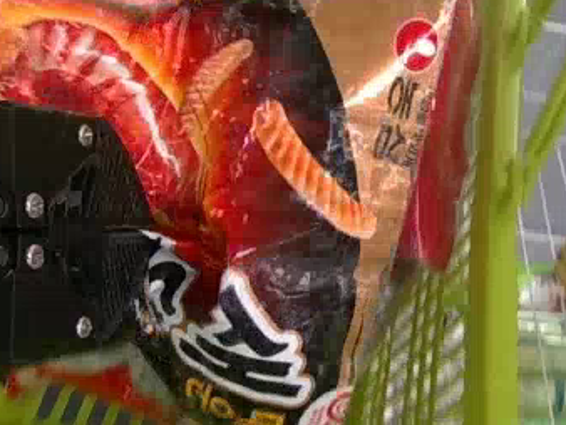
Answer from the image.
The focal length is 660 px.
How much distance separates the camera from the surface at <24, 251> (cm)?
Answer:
The camera sees the surface at <24, 251> at a depth of 14.0 centimetres.
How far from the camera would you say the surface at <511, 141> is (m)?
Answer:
In this image, the depth of the surface at <511, 141> is roughly 0.256 metres.
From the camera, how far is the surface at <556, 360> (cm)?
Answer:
Measured from the camera, the surface at <556, 360> is 67.1 centimetres away.
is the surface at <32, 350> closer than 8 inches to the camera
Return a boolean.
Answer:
True
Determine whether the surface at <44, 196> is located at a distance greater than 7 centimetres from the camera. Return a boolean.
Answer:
True
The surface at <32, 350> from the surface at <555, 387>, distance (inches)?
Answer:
The segment joining the surface at <32, 350> and the surface at <555, 387> has a length of 25.3 inches.
